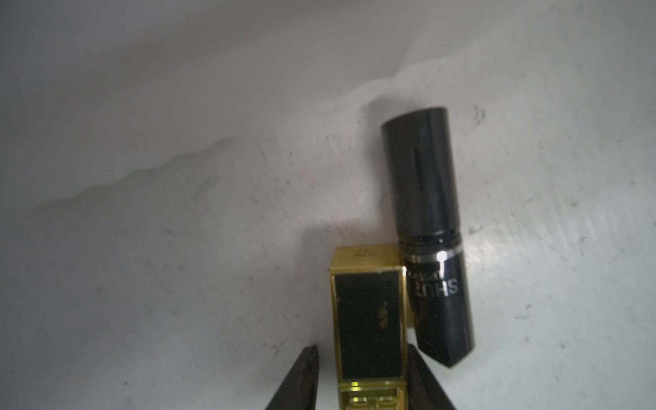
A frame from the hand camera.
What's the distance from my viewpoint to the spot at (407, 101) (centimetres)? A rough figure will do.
8 centimetres
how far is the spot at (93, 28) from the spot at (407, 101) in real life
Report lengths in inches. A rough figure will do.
4 inches
